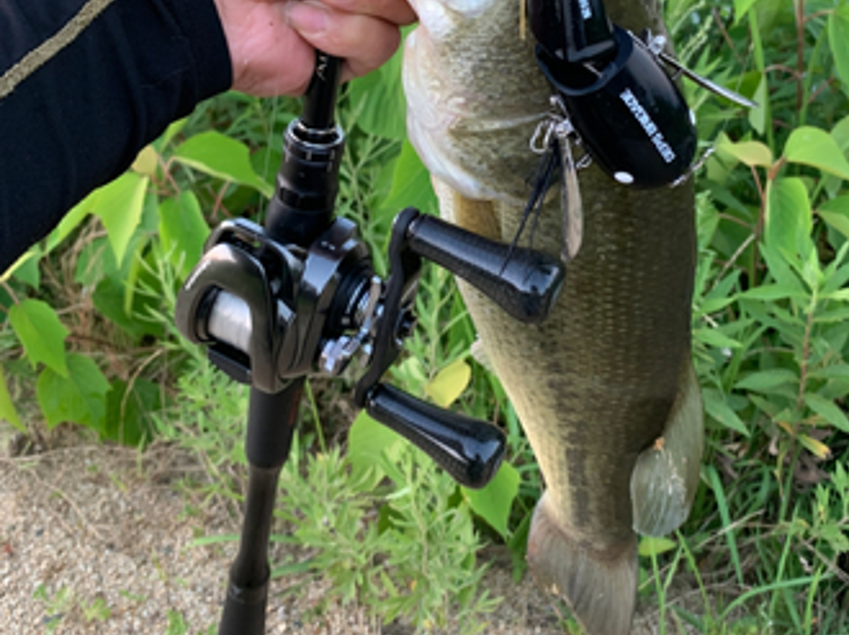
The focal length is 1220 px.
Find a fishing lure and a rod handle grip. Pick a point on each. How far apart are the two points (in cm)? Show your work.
Fishing lure: pixel (603, 60), depth ≈ 39.1 cm
Rod handle grip: pixel (492, 268), depth ≈ 42.1 cm
Offset across the image ≈ 7.7 cm
Depth offset = 42.1 - 39.1 = 3.0 cm
Distance = √(offset across the image² + depth offset²) = √(7.7² + 3.0²) = 8.3 cm
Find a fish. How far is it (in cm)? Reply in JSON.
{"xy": [482, 181], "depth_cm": 52.9}
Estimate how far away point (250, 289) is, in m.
0.462
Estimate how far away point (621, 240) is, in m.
0.529
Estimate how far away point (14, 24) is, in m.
0.470
